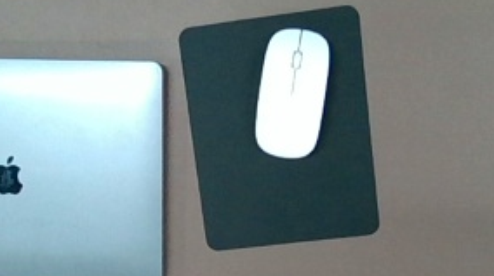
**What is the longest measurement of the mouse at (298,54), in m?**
Looks like 0.112 meters.

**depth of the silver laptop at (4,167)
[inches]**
25.3 inches, roughly.

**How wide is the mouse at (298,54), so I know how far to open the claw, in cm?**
Approximately 5.7 centimeters.

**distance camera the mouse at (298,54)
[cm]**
That's 58.9 centimeters.

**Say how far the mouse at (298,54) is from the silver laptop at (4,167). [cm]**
I'd say 29.8 centimeters.

